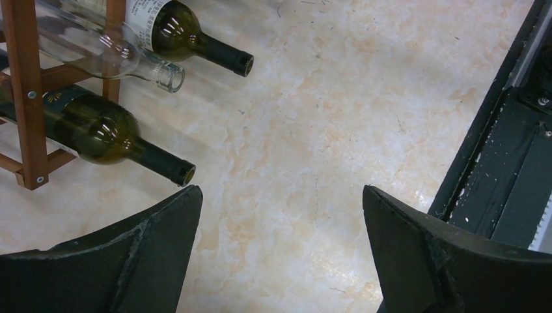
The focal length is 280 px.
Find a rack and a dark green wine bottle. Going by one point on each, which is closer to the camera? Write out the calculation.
Rack: pixel (31, 81), depth ≈ 25.0 cm
Dark green wine bottle: pixel (92, 128), depth ≈ 30.4 cm
Comparison: 25.0 < 30.4
Closer to the camera: rack
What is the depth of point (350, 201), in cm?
40.6
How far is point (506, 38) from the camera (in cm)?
48.1
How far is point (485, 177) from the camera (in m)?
0.421
